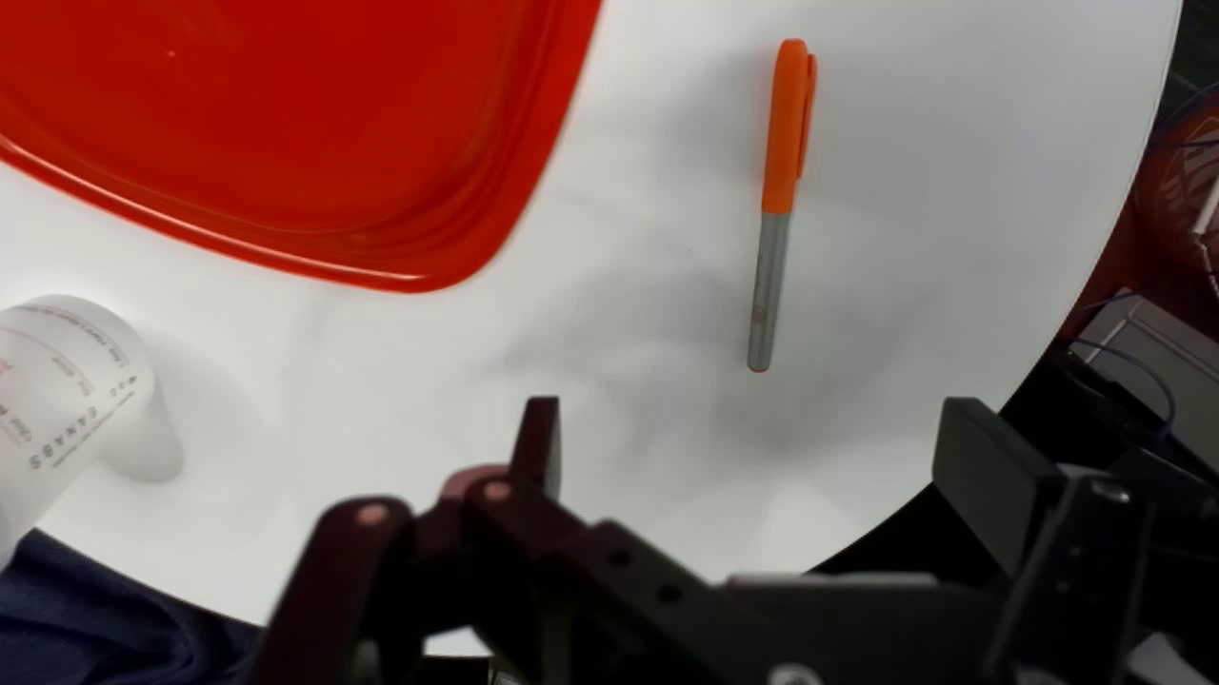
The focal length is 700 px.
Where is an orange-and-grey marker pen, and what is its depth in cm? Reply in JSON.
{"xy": [797, 63], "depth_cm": 25.6}
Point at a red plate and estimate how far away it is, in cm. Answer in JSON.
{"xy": [315, 134], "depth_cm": 27.3}
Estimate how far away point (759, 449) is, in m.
0.35
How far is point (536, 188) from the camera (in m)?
0.29
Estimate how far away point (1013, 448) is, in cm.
13.1
